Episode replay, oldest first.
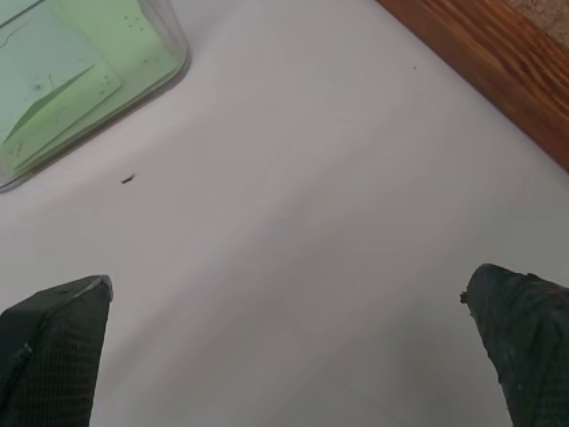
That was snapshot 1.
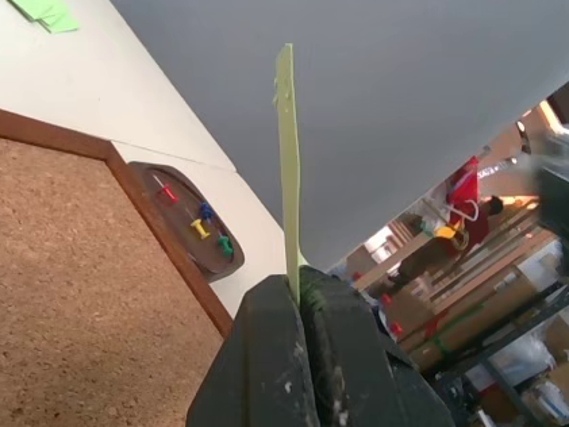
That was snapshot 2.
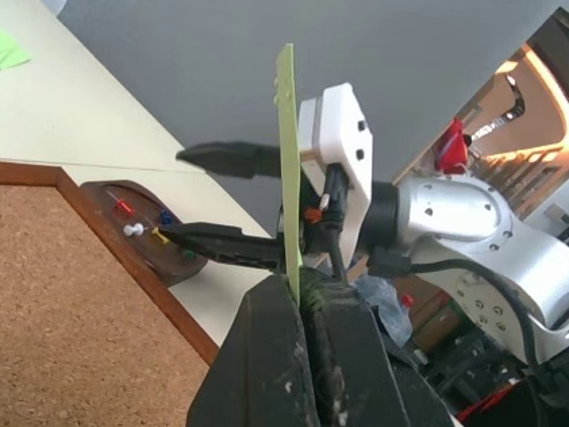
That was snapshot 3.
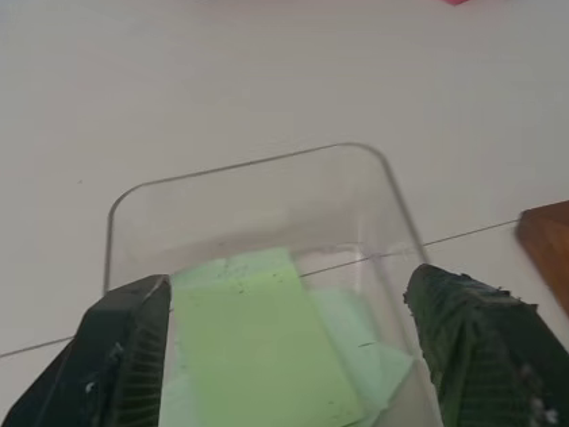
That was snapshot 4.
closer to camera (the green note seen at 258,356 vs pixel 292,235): The green note seen at 258,356
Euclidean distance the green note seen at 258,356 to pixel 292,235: 6.8cm
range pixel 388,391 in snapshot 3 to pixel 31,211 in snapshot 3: 25.8cm
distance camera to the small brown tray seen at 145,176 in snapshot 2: 33.5cm
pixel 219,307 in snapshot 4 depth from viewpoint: 21.9cm
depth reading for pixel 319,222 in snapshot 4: 25.5cm
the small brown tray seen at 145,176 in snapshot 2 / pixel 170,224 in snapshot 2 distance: 4.3cm
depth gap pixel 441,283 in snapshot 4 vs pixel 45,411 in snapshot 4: 3.2cm
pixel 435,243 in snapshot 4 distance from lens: 23.7cm
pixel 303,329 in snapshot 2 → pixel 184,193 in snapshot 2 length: 31.1cm
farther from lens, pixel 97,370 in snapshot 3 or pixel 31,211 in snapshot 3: Pixel 31,211 in snapshot 3
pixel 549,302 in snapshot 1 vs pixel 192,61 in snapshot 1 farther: Pixel 192,61 in snapshot 1
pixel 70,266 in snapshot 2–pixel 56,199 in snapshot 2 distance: 4.1cm
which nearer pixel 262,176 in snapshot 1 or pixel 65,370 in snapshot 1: Pixel 65,370 in snapshot 1
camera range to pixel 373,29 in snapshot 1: 18.9cm
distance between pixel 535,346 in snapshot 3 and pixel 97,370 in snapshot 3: 24.3cm
